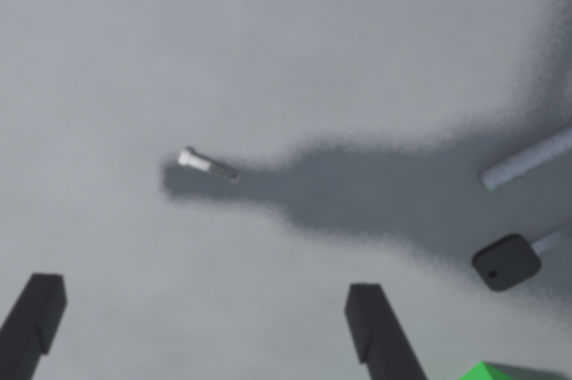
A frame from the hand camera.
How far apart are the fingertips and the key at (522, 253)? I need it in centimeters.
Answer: 15.1
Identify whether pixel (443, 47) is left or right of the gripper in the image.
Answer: right
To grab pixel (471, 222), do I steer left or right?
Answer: right
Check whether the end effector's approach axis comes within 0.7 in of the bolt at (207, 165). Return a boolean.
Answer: True
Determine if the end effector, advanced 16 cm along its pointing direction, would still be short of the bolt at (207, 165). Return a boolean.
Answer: False
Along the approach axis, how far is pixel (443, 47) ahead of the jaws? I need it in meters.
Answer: 0.072
